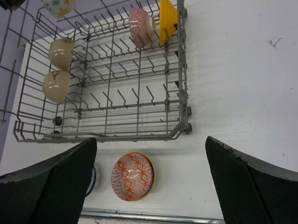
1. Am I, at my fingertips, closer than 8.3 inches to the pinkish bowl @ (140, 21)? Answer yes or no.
no
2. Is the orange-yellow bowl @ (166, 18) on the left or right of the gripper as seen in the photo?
That's right.
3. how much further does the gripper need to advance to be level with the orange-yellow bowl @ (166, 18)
Around 16.0 inches to go.
